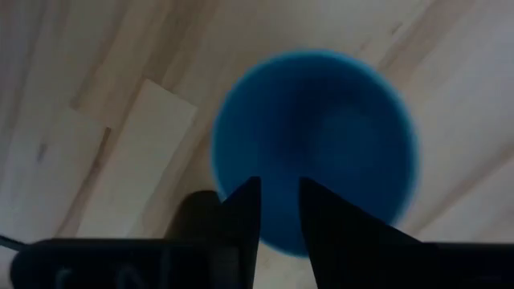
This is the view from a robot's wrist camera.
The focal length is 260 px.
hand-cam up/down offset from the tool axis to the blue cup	9 millimetres up
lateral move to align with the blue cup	27 millimetres to the right
